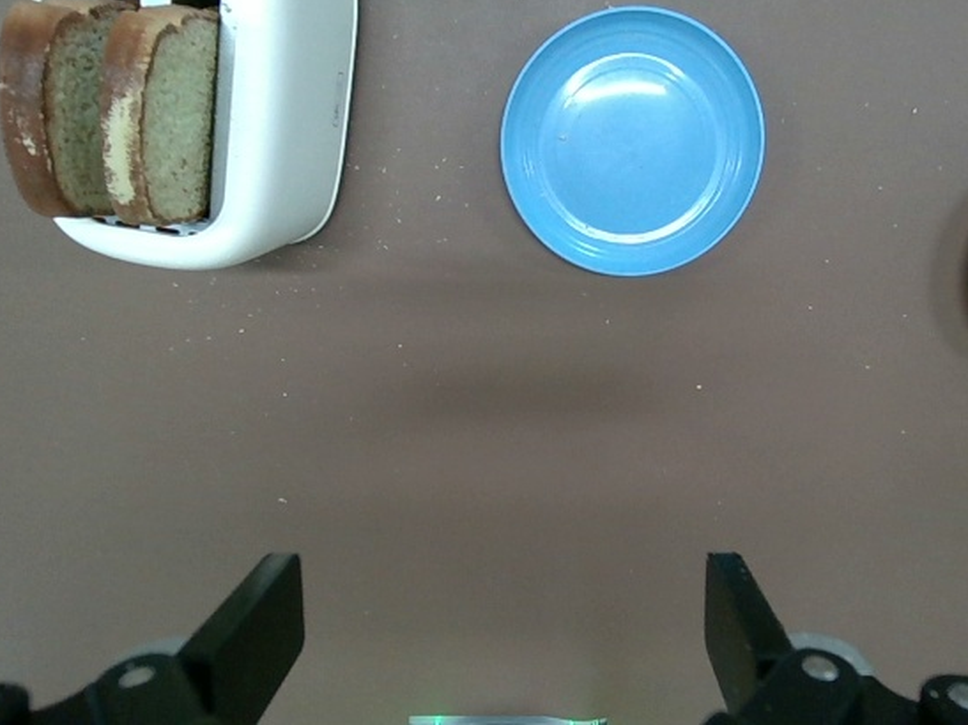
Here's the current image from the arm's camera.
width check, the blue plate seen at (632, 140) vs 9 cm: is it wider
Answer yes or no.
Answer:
Yes
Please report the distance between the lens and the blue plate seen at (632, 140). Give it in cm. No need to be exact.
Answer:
Roughly 53 cm
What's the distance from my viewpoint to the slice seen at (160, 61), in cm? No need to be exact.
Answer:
Roughly 31 cm
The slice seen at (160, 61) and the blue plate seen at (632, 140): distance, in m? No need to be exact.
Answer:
Roughly 0.33 m
